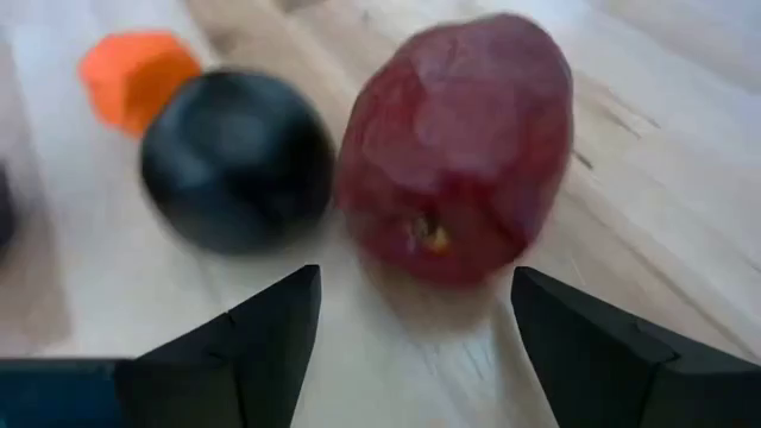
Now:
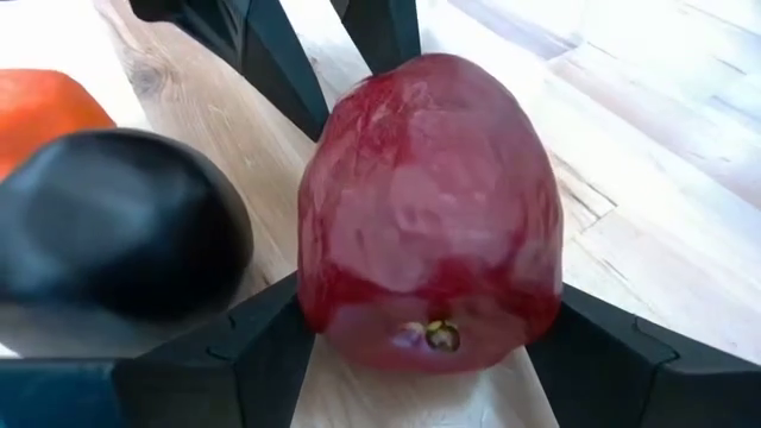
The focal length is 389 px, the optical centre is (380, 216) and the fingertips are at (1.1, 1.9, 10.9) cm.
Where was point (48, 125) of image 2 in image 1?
[163, 77]
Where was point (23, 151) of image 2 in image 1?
[148, 99]
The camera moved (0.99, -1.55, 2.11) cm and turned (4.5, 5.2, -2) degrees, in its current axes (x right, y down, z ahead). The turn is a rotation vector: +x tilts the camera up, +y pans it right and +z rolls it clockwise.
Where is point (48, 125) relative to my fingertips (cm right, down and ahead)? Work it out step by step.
Match in image 1: (163, 77)
Lens distortion: small
Without the rotation = (163, 77) rotated by (-4.5, -5.2, 2) degrees = (125, 96)
Disparity in x = 125 - 48 = 77 px
Pixels from centre = 125 - 380 = -255 px
Depth = (focal length * move right - pixels from centre * move ahead) / disparity = (389 * 0.99 - (-255) * 2.11) / 77 = (385.11 - (-538.05)) / 77 = 923.16 / 77 = 12.0 cm
Right of the camera ≈ -10.4 cm
Down from the camera ≈ -2.8 cm
From the fingertips = (right, down, depth) - fingertips = (-10.4, -2.8, 12.0) - (1.1, 1.9, 10.9) = (-11.5, -4.7, 1.1) cm
Between the fingers? no
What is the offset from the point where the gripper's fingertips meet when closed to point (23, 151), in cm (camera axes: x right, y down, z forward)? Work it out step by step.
Match in image 1: (148, 99)
Lens distortion: small
Without the rotation = (148, 99) rotated by (-4.5, -5.2, 2) degrees = (107, 117)
Disparity in x = 107 - 23 = 84 px
Pixels from centre = 107 - 380 = -273 px
Depth = (focal length * move right - pixels from centre * move ahead) / disparity = (389 * 0.99 - (-273) * 2.11) / 84 = (385.11 - (-576.03)) / 84 = 961.14 / 84 = 11.4 cm
Right of the camera = (x - centre x) * depth / focal length = (23 - 380) * 11.4 / 389 = -10.5 cm
Down from the camera = (y - centre y) * depth / focal length = (151 - 216) * 11.4 / 389 = -1.9 cm
From the fingertips = (right, down, depth) - fingertips = (-10.5, -1.9, 11.4) - (1.1, 1.9, 10.9) = (-11.6, -3.8, 0.5) cm
Between the fingers? no
